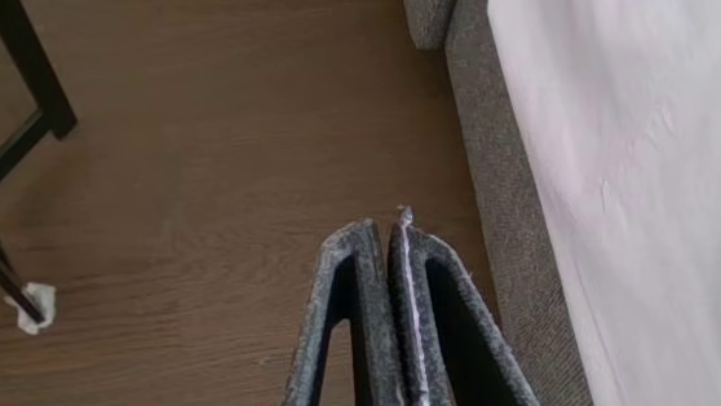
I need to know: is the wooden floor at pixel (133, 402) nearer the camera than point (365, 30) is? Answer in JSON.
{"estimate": true}
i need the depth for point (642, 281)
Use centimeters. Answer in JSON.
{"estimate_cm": 42.6}
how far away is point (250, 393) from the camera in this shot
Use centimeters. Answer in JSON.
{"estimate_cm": 78.9}
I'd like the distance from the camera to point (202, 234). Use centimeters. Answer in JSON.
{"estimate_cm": 86.4}
